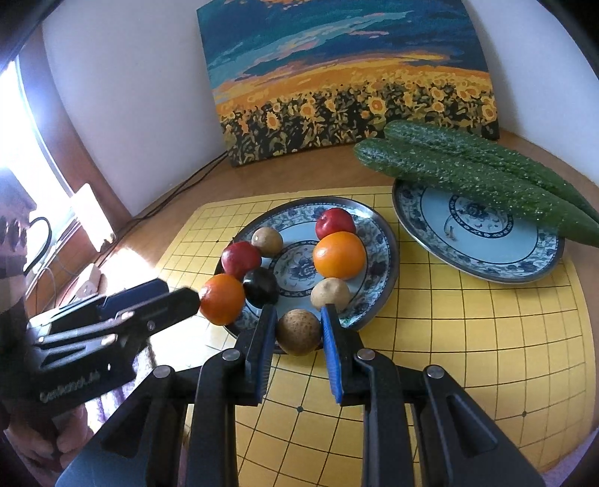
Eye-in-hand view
The point at (306, 425) has a depth from the camera of 103 mm.
The estimated depth of the point at (448, 80) from the camera is 225 mm.
The point at (142, 239) is at a depth of 343 mm.
The photo places the point at (328, 340) at a depth of 92 mm.
Comparing the point at (353, 138) and the point at (388, 209), the smaller distance from the camera belongs to the point at (388, 209).
The distance from the camera to the point at (347, 427) comes out to 97 mm.
